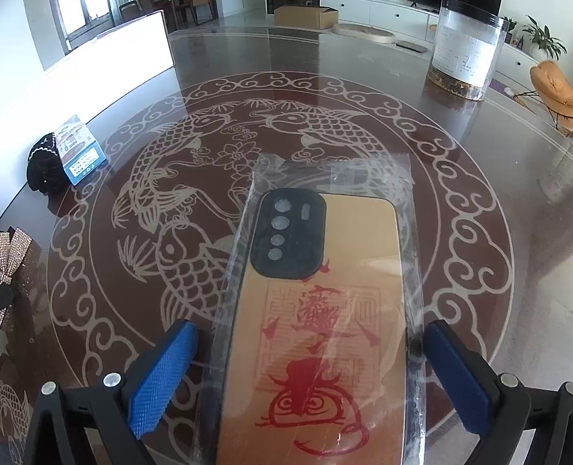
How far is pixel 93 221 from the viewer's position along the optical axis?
7.32 inches

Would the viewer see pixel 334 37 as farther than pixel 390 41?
No

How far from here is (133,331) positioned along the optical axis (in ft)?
0.437

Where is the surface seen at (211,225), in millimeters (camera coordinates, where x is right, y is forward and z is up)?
(-49, 171, 5)

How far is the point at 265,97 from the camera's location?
0.265 m

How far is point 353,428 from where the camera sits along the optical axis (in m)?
0.085

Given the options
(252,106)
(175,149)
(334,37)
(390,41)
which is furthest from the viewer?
(390,41)

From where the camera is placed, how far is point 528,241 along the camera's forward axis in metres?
0.143

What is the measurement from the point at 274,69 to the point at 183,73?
15.5 centimetres

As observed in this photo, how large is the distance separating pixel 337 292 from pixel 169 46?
0.460 metres

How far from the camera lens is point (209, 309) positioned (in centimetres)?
13.9

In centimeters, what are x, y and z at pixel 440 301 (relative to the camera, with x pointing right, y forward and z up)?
(8.7, 12.9, -3.8)

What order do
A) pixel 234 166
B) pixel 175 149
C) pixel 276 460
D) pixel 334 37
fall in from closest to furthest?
pixel 276 460, pixel 234 166, pixel 175 149, pixel 334 37

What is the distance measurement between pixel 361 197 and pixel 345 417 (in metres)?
0.120

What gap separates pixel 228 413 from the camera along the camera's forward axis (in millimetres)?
92

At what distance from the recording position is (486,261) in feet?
0.457

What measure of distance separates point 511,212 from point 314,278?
17.6cm

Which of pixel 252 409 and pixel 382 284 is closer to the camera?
pixel 252 409

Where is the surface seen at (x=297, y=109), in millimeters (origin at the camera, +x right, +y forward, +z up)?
(9, 245, 122)

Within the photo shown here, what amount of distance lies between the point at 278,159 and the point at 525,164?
0.260 meters

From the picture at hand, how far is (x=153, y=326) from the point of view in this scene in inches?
5.29

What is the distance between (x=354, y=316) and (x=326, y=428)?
5.2cm

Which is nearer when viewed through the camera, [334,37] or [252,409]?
[252,409]
